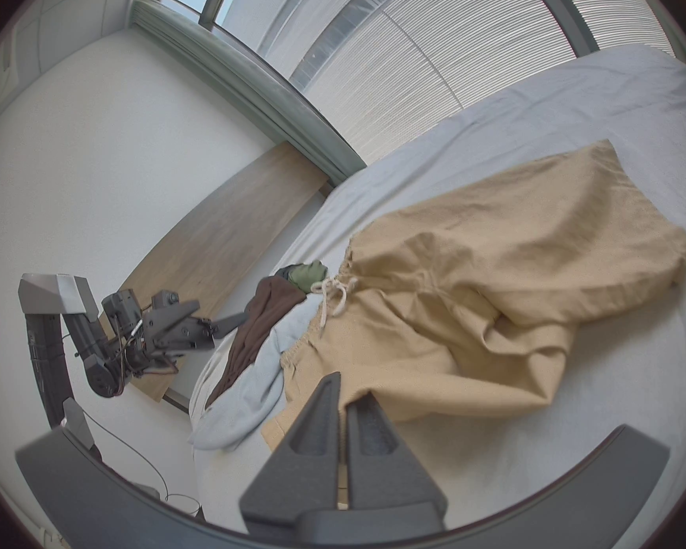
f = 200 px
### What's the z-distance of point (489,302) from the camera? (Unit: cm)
12.6 cm

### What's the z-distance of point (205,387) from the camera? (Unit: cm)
54.9 cm

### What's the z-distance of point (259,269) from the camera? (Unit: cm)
95.3 cm

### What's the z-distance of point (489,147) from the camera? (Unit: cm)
30.6 cm

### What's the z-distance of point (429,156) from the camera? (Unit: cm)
49.6 cm

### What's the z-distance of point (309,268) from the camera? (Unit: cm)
46.5 cm

